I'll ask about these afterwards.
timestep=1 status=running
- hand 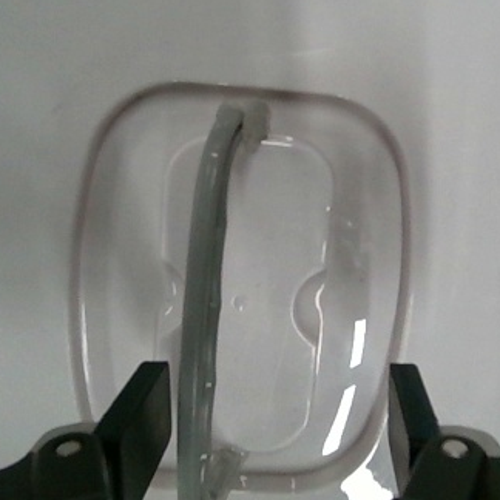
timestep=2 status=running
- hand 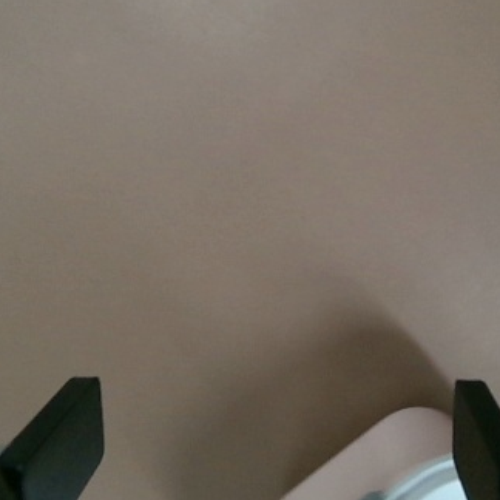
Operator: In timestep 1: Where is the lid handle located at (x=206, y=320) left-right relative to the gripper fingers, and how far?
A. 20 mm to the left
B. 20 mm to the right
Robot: A
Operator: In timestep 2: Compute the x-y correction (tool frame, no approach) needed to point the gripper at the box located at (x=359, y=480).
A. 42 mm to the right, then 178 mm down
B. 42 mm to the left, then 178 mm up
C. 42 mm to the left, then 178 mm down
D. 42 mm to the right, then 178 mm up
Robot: A
